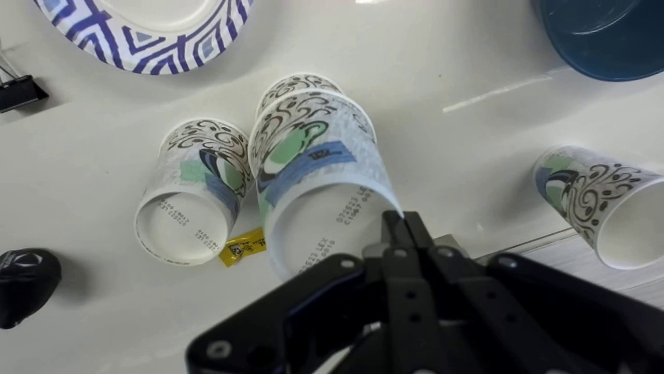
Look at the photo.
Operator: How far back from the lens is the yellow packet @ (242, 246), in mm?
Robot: About 392 millimeters.
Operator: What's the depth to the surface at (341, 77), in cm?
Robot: The surface at (341, 77) sits about 33.4 centimeters away.
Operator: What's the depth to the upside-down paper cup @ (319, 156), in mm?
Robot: I'd estimate 184 millimeters.
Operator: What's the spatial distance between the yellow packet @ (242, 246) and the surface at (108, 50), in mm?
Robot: That's roughly 210 millimeters.
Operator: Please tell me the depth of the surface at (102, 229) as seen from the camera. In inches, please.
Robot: Approximately 14.5 inches.
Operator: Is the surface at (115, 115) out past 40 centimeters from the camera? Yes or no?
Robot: no
